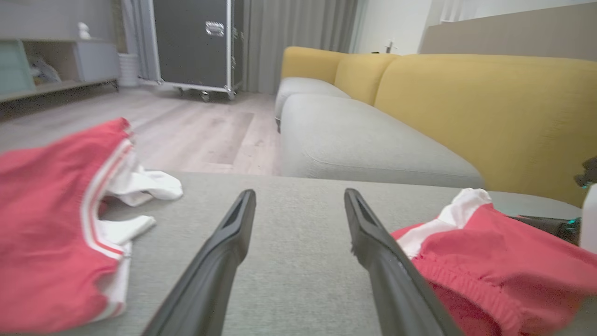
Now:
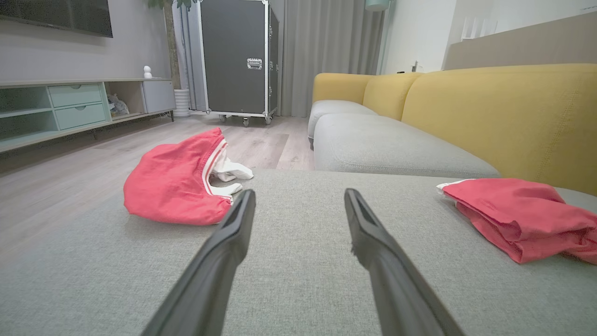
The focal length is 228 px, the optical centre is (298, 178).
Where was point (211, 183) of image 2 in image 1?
[103, 213]
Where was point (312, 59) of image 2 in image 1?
[282, 29]
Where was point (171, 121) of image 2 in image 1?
[116, 92]
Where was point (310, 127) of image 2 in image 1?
[277, 107]
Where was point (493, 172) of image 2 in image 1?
[475, 174]
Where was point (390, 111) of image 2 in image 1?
[363, 95]
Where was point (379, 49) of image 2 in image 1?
[353, 26]
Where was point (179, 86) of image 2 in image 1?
[125, 49]
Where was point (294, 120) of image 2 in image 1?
[260, 96]
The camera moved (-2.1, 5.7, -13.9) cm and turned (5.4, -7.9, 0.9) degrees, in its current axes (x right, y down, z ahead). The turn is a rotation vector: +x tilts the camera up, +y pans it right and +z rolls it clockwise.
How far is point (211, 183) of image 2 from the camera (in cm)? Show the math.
Match in image 1: (103, 213)
Lens distortion: too large to triangulate
Depth ≈ 41.4 cm
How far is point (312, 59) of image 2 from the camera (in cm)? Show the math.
Match in image 1: (282, 29)
Lens distortion: small
Corrected for the turn = (282, 29) rotated by (-5.4, 7.9, -0.9) degrees = (311, 58)
Disparity in x = 311 - 312 = -1 px, too small to triangulate
Depth ≈ 346.6 cm
